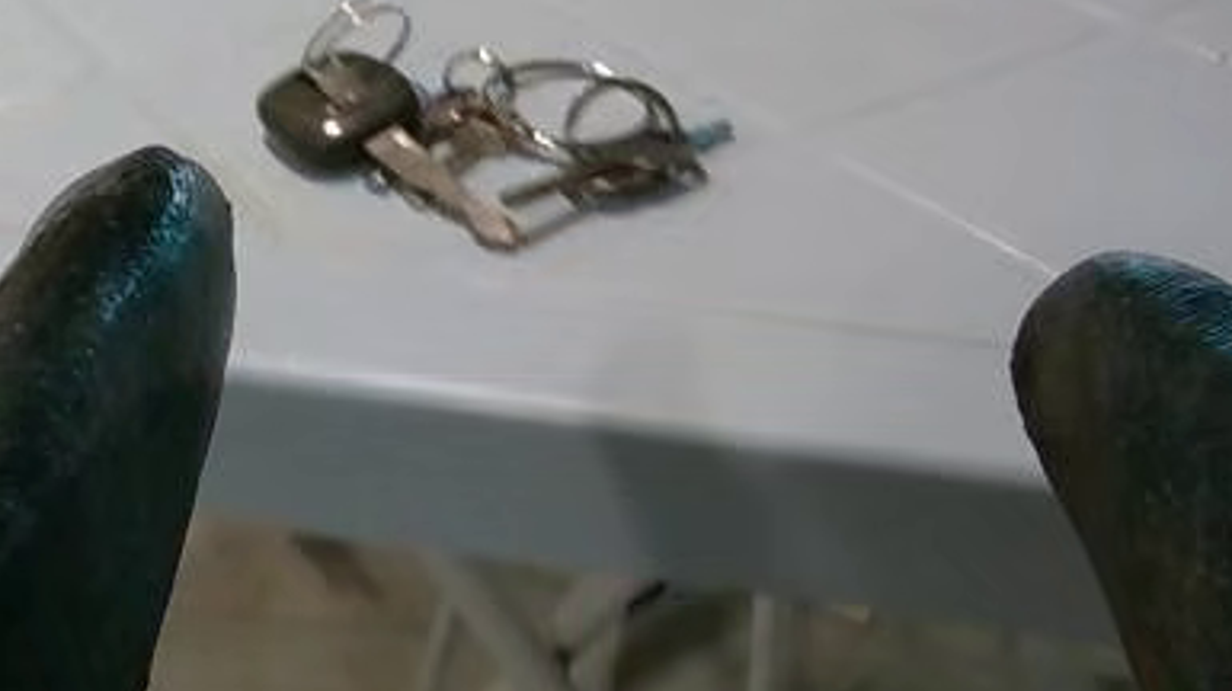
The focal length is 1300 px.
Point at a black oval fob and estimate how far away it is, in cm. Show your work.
Pixel: (321, 116)
Edge pixels: (280, 153), (392, 67)
Size in pixels = sqrt((392 - 280)**2 + (153 - 67)**2) = 141 px
Physical size ~ 3.2 cm
Depth = focal length * physical size / size in pixels = 1300 * 3.2 / 141 = 29.5 cm
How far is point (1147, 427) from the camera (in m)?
0.085
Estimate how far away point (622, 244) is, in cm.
27.1
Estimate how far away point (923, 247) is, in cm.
26.9
